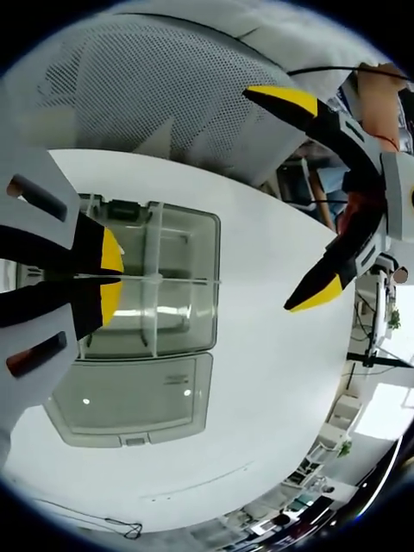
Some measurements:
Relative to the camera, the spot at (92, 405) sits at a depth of 11.3cm.
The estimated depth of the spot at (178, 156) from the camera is 20.4cm.
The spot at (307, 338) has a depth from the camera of 30.1cm.
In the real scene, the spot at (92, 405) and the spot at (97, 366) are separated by 4.8cm, point to point.
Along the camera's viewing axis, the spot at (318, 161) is 63.1cm out.
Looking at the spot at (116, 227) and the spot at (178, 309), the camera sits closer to the spot at (116, 227).
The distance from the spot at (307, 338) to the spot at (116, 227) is 36.3cm.
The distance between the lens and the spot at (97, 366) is 11.7cm.
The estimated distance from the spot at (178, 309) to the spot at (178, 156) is 19.4cm.
